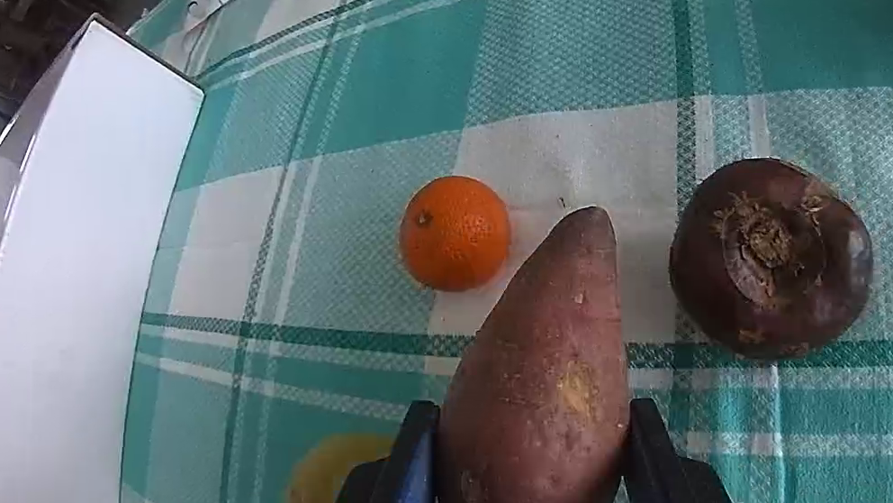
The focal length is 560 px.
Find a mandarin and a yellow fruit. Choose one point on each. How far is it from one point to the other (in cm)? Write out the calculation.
Mandarin: at (455, 233), depth ≈ 15.3 cm
Yellow fruit: at (328, 470), depth ≈ 12.3 cm
Offset in the image plane ≈ 6.6 cm
Depth offset = 15.3 − 12.3 = 3.0 cm
Distance = √(offset in the image plane² + depth offset²) = √(6.6² + 3.0²) = 7.2 cm
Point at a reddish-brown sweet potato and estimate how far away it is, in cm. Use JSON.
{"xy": [539, 421], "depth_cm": 9.5}
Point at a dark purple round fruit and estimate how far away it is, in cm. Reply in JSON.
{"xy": [771, 256], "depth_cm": 11.2}
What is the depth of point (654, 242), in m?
0.151
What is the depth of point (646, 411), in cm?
10.6
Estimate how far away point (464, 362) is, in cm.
11.0
